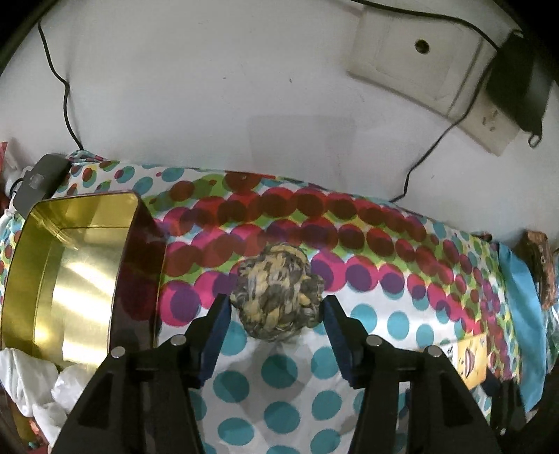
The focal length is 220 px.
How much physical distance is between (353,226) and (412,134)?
0.326 ft

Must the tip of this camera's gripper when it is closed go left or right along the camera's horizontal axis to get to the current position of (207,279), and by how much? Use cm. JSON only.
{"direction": "left", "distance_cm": 5.0}

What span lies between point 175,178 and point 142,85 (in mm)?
101

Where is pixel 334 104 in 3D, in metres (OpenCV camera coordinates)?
(0.043, -0.099, 0.130)

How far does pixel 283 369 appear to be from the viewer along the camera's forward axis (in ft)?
0.409

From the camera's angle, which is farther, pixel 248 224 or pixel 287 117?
pixel 248 224

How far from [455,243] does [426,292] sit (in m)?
0.095

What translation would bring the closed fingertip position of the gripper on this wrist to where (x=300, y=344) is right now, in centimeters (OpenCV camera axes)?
(1.7, 3.6, 0.3)

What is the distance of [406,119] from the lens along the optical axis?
0.123 m

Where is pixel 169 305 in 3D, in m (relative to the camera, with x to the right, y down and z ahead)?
(-0.077, 0.047, 0.136)

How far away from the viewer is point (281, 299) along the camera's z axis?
9.2cm

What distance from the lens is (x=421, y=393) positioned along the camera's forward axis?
0.140 feet

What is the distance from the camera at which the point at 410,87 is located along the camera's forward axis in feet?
0.318

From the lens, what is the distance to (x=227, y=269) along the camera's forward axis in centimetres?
15.4

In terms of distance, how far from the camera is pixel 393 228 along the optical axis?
190 millimetres

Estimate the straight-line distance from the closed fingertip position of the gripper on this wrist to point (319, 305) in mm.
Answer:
37

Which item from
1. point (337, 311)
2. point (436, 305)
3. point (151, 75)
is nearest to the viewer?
point (337, 311)

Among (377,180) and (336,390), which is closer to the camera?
(336,390)

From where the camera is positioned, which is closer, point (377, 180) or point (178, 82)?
point (178, 82)

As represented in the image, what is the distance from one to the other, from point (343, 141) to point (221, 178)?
116 millimetres

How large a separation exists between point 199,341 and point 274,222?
0.122m

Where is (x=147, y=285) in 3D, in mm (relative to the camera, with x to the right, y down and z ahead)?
(-85, 29, 122)

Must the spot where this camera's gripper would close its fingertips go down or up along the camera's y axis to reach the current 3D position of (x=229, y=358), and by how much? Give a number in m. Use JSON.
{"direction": "down", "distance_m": 0.043}

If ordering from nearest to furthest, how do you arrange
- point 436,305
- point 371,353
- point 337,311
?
point 371,353
point 337,311
point 436,305

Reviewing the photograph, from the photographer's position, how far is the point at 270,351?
130 millimetres

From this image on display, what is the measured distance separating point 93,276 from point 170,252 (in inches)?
3.07

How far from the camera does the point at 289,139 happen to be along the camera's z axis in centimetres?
16.6
